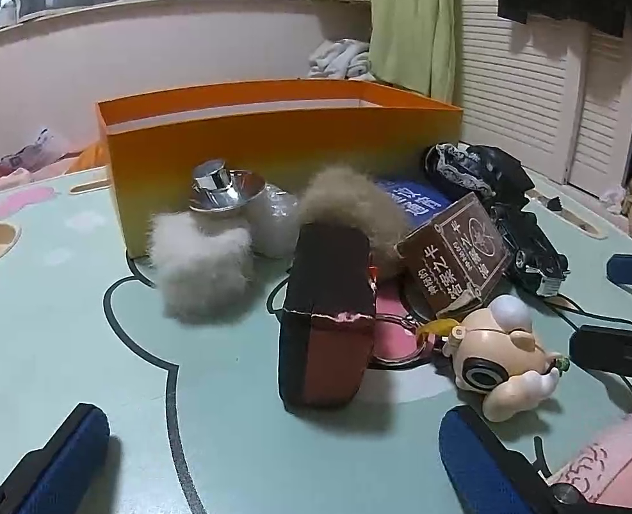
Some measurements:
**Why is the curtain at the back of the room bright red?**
The curtain isn't red; it is light green.

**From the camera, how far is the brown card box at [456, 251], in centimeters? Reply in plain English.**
Measured from the camera, the brown card box at [456, 251] is 16.0cm away.

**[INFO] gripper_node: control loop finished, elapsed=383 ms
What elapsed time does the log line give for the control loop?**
The log line gives an elapsed time of 383 ms.

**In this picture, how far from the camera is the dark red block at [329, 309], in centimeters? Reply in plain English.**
The dark red block at [329, 309] has a depth from the camera of 10.5cm.

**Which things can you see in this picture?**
There is a long orange and yellow box, a white fluffy ball, a brown fluffy ball, a dark block, a small brown box with white writing, a black toy car and a small beige figure on a pale green surface.

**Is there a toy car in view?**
Yes, a black one.

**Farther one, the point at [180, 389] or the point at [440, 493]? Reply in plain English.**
Given the point at [180, 389] and the point at [440, 493], the farther one from the lens is the point at [180, 389].

